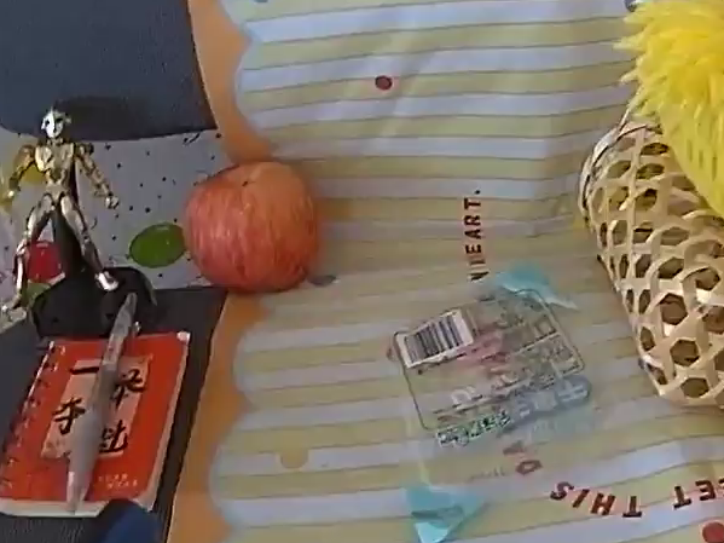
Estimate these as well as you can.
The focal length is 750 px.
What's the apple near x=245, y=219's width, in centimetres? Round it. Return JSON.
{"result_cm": 7}
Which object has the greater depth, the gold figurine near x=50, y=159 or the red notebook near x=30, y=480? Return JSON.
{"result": "gold figurine"}
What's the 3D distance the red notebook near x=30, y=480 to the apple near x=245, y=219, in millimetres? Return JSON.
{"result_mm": 169}
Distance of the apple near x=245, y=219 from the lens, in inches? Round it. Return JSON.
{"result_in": 15}
